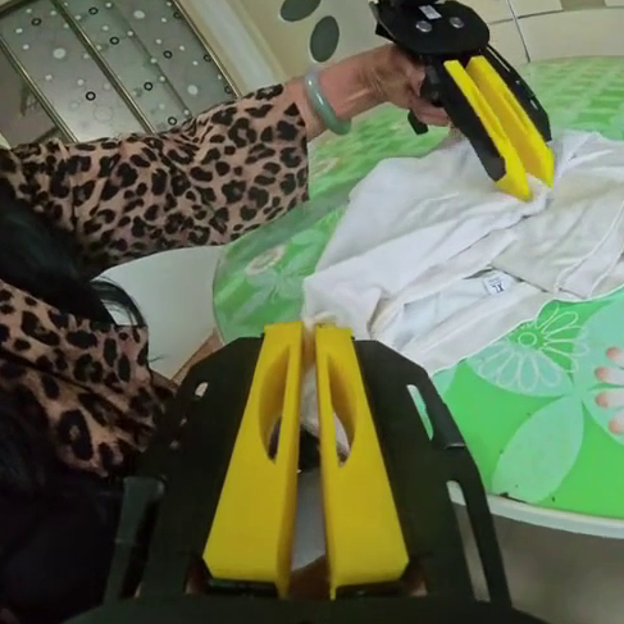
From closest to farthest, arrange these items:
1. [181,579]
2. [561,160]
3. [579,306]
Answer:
[181,579] < [579,306] < [561,160]

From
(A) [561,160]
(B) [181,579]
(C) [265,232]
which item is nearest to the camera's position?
(B) [181,579]

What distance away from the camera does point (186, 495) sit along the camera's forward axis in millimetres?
65

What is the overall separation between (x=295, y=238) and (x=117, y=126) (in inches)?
64.12

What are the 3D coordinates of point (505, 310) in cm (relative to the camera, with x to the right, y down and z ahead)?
(10.9, -0.4, 18.8)

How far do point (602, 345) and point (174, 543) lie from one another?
0.195m

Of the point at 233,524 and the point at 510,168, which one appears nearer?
the point at 233,524

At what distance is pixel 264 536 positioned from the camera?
0.191 feet

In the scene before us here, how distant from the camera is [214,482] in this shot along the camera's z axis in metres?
0.068

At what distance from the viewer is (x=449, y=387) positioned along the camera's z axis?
173 mm

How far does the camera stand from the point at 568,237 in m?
0.184

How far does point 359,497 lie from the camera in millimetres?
65

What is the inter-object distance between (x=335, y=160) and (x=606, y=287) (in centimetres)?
53.3

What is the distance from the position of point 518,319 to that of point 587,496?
0.103 m

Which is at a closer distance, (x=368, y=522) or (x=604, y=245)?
(x=368, y=522)

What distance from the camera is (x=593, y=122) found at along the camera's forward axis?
1.046 ft

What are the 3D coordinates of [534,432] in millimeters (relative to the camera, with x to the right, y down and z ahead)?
(98, 49, 133)

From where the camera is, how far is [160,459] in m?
0.073

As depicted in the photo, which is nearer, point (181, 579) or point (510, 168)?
point (181, 579)

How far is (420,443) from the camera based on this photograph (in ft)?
0.252

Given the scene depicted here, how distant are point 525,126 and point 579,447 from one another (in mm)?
213

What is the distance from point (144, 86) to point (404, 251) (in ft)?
6.335

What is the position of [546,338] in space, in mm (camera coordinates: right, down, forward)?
(121, 10, 164)
